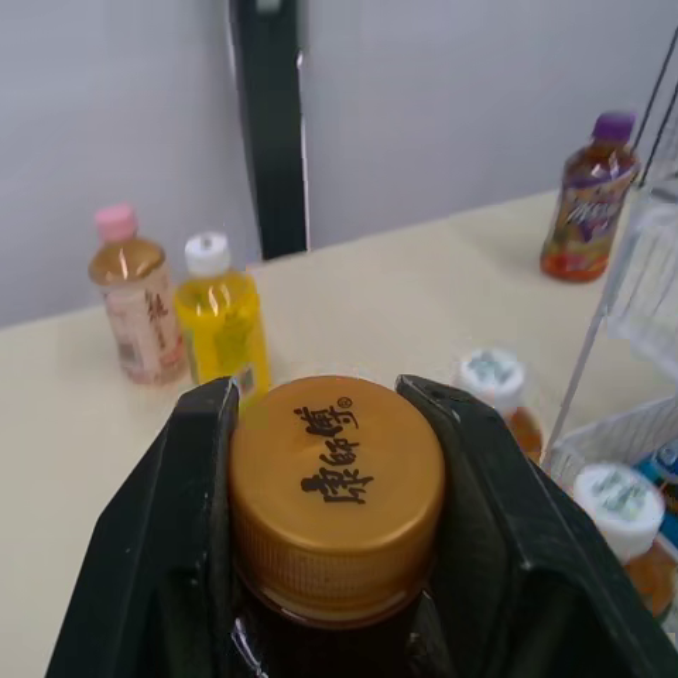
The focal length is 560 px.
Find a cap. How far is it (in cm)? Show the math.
Pixel: (335, 459)
Endpoints: (336, 376), (336, 626)
Size in the image = 626 - 376 = 250 px
Real size: about 3.5 cm
Depth = focal length * real size / size in the image = 560 * 3.5 / 250 = 7.8 cm
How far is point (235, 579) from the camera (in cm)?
7.2
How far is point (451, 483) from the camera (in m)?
0.072
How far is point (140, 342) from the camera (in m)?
0.457
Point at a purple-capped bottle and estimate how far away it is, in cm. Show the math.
Pixel: (599, 173)
Endpoints: (565, 278), (619, 112)
Size in the image = sqrt((619 - 565)^2 + (278 - 112)^2) = 175 px
Real size: about 15.4 cm
Depth = focal length * real size / size in the image = 560 * 15.4 / 175 = 49.3 cm
